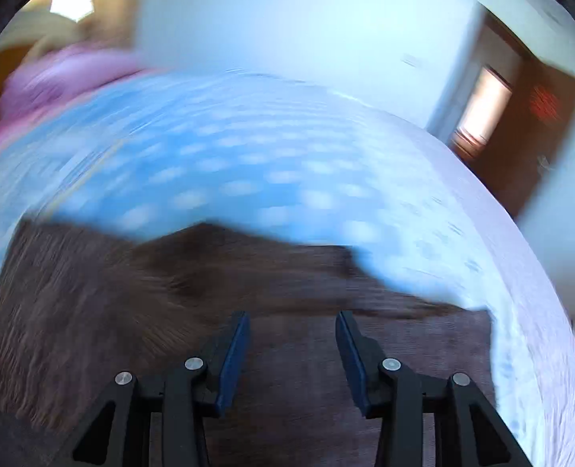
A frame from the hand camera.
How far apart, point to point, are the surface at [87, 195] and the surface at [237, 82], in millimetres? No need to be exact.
685 millimeters
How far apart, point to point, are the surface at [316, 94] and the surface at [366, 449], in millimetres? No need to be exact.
933 millimeters
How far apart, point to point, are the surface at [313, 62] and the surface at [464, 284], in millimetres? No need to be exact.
1874 millimeters
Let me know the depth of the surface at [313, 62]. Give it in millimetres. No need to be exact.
1504 millimeters
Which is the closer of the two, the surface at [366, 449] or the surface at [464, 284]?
the surface at [366, 449]
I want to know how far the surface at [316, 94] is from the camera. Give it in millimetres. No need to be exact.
778 millimeters
